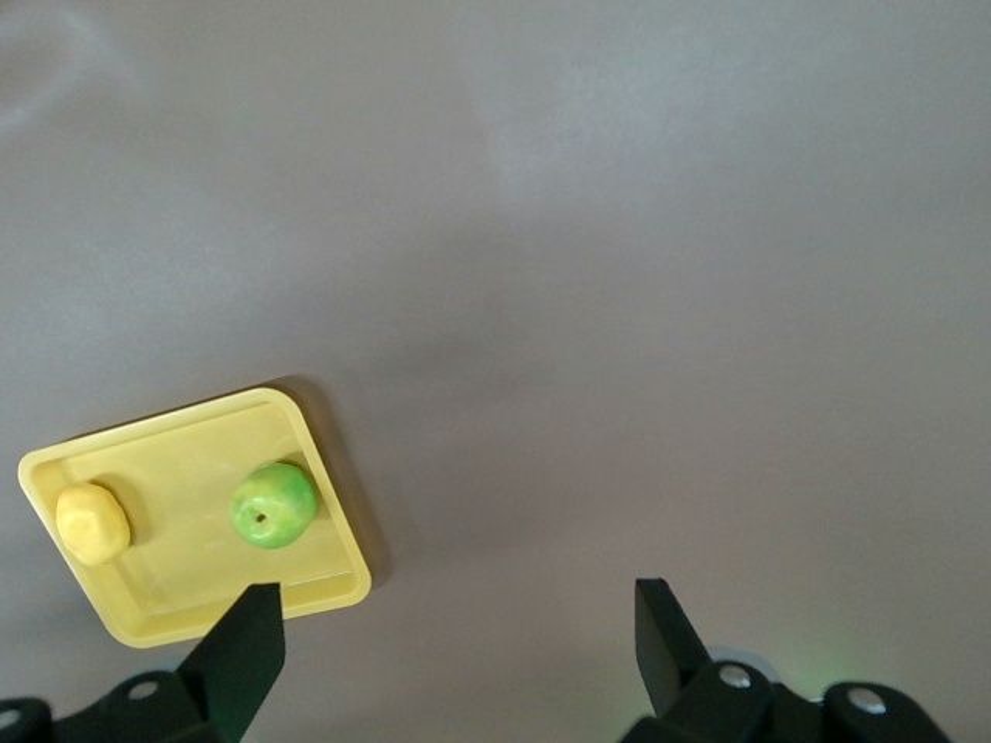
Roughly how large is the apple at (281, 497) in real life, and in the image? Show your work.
Physical span ~ 8.3 cm
Edges: (243, 536), (305, 474)
Apparent span = sqrt((305 - 243)**2 + (536 - 474)**2) = 88 px
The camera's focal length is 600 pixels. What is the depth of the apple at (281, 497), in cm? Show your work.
Distance = focal length * physical span / apparent span = 600 * 8.3 / 88 = 56.6 cm
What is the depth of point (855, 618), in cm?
65.4
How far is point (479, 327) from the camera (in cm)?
57.8
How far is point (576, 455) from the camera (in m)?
0.61
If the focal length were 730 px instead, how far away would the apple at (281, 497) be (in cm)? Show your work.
Distance = focal length * physical span / apparent span = 730 * 8.3 / 88 = 68.9 cm
